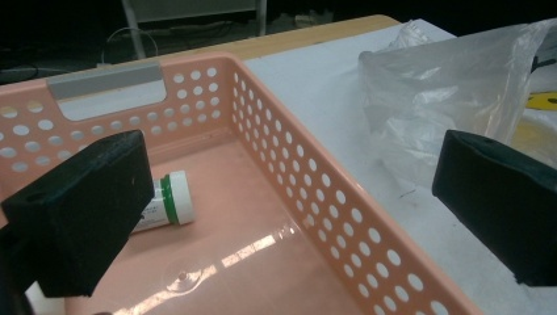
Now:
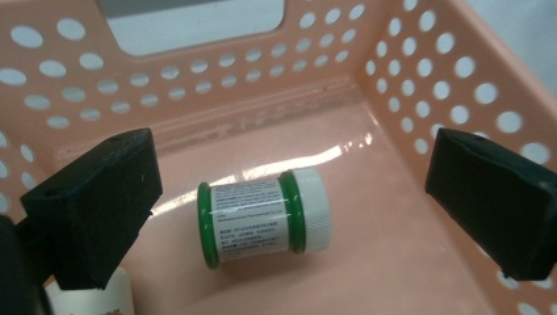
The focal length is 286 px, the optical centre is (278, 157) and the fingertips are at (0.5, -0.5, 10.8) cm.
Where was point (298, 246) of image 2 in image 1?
[174, 219]
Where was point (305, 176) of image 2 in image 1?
[176, 174]
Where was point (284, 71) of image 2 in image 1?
[177, 126]
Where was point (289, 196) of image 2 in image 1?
[164, 186]
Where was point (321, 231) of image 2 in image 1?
[185, 207]
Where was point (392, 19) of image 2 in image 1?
[233, 88]
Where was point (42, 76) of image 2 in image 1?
[14, 135]
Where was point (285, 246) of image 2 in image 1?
[166, 220]
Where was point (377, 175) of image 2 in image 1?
[243, 180]
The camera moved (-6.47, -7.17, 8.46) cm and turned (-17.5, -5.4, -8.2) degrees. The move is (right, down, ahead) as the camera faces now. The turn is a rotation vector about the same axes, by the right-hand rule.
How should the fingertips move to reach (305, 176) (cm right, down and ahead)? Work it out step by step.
In image 1: (176, 174)
Lens distortion: small
With the camera's turn undone = (176, 174) rotated by (17.5, 5.4, 8.2) degrees = (207, 73)
Parallax in y = 73 - 176 = -103 px
Pixels from centre = 73 - 157 = -84 px
Depth = (focal length * move down - pixels from centre * move ahead) / parallax = (286 * (-7.17) - (-84) * 8.46) / (-103) = (-2050.62 - (-710.64)) / (-103) = -1339.98 / (-103) = 13.0 cm
Right of the camera = (x - centre x) * depth / focal length = (305 - 278) * 13.0 / 286 = 1.2 cm
Down from the camera = (y - centre y) * depth / focal length = (176 - 157) * 13.0 / 286 = 0.9 cm
Offset = (right, down, depth) - fingertips = (1.2, 0.9, 13.0) - (0.5, -0.5, 10.8) = (0.7, 1.4, 2.2) cm
Between the fingers? no
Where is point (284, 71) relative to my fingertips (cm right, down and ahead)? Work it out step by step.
In image 1: (177, 126)
Lens distortion: small
With the camera's turn undone = (177, 126) rotated by (17.5, 5.4, 8.2) degrees = (211, 20)
Parallax in x = 211 - 284 = -73 px
Pixels from centre = 211 - 278 = -67 px
Depth = (focal length * move right - pixels from centre * move ahead) / parallax = (286 * (-6.47) - (-67) * 8.46) / (-73) = (-1850.42 - (-566.82)) / (-73) = -1283.6 / (-73) = 17.6 cm
Right of the camera = (x - centre x) * depth / focal length = (284 - 278) * 17.6 / 286 = 0.4 cm
Down from the camera = (y - centre y) * depth / focal length = (71 - 157) * 17.6 / 286 = -5.3 cm
Offset = (right, down, depth) - fingertips = (0.4, -5.3, 17.6) - (0.5, -0.5, 10.8) = (-0.1, -4.8, 6.8) cm
Between the fingers? no
